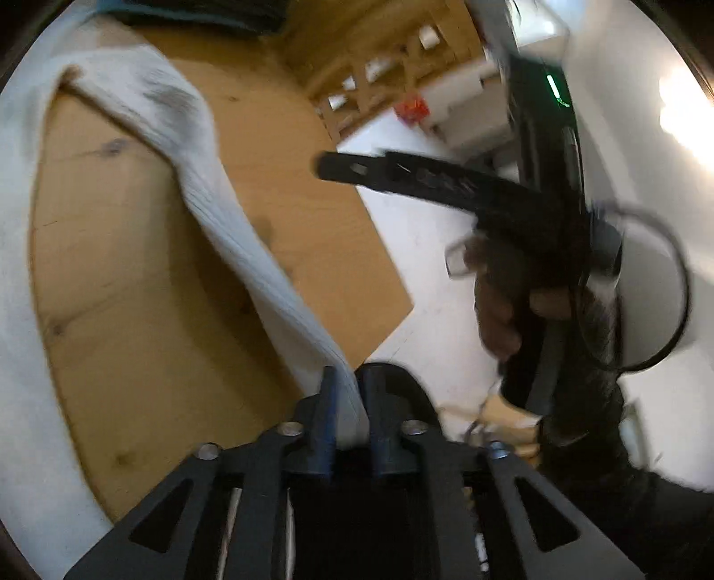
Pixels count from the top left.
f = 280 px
Estimate depth: the table at pixel <134, 312>. 13.0 cm
How far is the spot at <318, 183> from where the picture was taken? 27.6 cm
What distance separates the spot at <171, 170> from the camera? 16.1 cm
Between the spot at <388, 298> and the spot at <318, 299>, which is further from where the shot was taken? the spot at <388, 298>
If I'm looking through this camera, how far away is the spot at <298, 441>? 7.4 cm
Which of the spot at <435, 485> and the spot at <309, 419> is at the greater distance from the camera? the spot at <309, 419>
